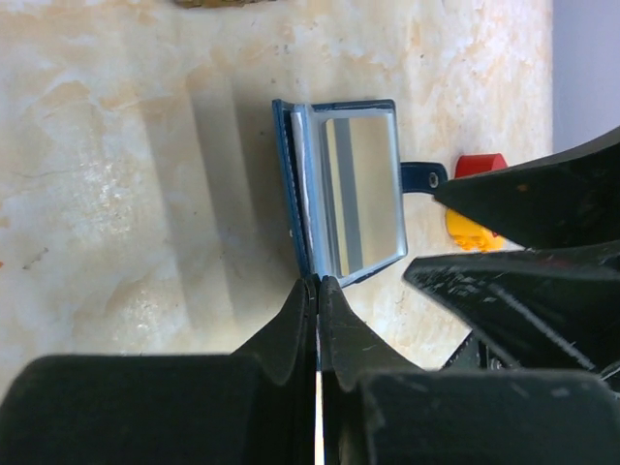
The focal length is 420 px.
**Question:** Please report the distance between the lens and the spot at (332, 318).
(A) 5.0 cm
(B) 10.2 cm
**Answer:** (B)

**Question:** Please compare the spot at (80, 97) and the spot at (395, 58) and say which is nearer to the camera.
(A) the spot at (80, 97)
(B) the spot at (395, 58)
**Answer:** (A)

**Question:** What's the spatial distance between the spot at (522, 96) and the spot at (234, 328)?
(A) 96.0 cm
(B) 47.3 cm
**Answer:** (B)

**Question:** how far is it the spot at (332, 318) to the spot at (444, 52)
(A) 18.4 cm
(B) 30.4 cm
**Answer:** (B)

**Question:** Estimate how far from the lens the spot at (136, 86) is.
(A) 15.1 cm
(B) 7.4 cm
**Answer:** (A)

